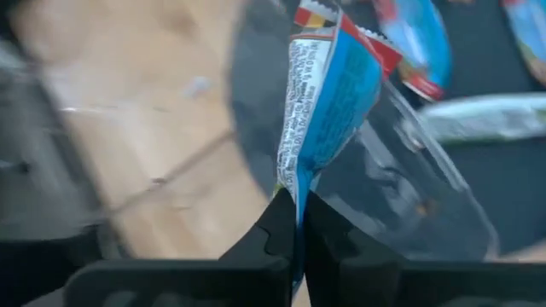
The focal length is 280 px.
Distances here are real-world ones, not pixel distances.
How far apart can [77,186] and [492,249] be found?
49.4cm

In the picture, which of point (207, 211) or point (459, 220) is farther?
point (207, 211)

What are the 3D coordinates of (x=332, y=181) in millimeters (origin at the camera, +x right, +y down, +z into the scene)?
(62, 29, 287)

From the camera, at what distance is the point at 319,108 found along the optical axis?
8.8 centimetres

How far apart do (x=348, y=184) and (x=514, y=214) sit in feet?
0.474

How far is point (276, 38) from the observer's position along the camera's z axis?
31.0cm

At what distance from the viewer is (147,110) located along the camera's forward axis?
0.362 metres

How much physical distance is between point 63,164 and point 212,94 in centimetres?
25.0

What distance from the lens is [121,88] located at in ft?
1.232

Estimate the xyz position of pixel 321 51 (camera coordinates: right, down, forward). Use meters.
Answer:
(0.015, -0.032, 0.087)

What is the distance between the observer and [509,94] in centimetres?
24.7

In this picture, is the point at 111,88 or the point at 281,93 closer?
the point at 281,93

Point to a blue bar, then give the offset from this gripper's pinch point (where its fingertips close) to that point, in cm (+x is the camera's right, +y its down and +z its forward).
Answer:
[333,102], offset (0.9, -3.5, -2.0)

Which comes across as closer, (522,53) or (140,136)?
(522,53)

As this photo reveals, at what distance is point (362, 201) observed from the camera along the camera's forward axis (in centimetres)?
27.9

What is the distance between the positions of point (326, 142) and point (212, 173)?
25.5 cm

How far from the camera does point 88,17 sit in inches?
15.62

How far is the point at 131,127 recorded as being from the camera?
36.8 cm
